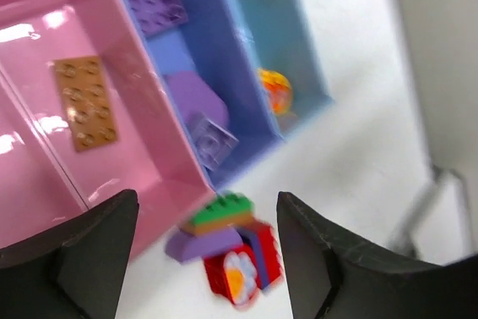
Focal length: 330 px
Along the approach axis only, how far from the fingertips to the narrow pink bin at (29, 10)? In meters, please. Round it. 0.13 m
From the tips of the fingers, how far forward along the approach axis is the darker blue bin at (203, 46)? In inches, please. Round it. 6 in
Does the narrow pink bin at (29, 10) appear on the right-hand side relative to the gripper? nope
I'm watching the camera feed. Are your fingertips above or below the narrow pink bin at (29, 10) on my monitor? below
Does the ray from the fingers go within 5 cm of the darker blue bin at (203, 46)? yep
